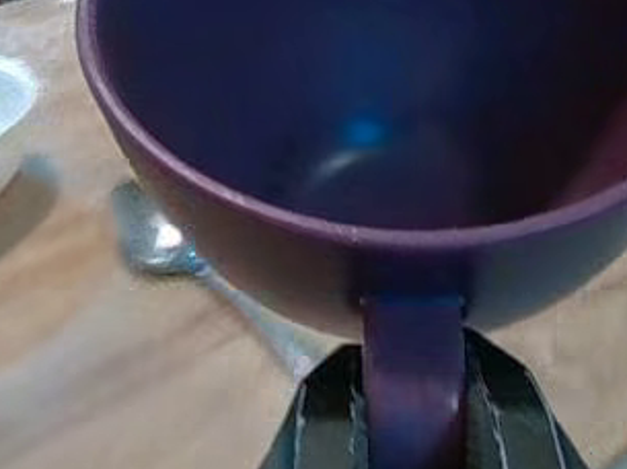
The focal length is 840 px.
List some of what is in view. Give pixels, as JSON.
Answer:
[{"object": "spoon", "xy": [163, 245]}]

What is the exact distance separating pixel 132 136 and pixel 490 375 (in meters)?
0.048

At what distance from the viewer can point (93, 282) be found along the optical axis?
0.339 m

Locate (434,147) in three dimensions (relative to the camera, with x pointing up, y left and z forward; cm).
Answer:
(1.8, -2.5, 17.1)

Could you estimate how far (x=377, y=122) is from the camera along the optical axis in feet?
0.569

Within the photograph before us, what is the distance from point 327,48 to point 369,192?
0.098 feet

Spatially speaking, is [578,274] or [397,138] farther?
[397,138]

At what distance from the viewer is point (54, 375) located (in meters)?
0.297

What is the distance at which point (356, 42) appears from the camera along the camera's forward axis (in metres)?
0.164

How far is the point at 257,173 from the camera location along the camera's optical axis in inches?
6.45

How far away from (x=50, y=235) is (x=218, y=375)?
12.8 cm

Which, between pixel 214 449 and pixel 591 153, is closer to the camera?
pixel 591 153

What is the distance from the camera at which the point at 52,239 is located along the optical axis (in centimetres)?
36.8

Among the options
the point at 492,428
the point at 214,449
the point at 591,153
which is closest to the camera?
the point at 492,428

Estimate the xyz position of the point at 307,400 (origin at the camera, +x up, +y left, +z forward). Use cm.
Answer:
(-1.8, 0.1, 8.7)

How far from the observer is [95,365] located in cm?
29.9

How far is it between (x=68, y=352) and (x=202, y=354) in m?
0.051

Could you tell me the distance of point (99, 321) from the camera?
1.044 feet
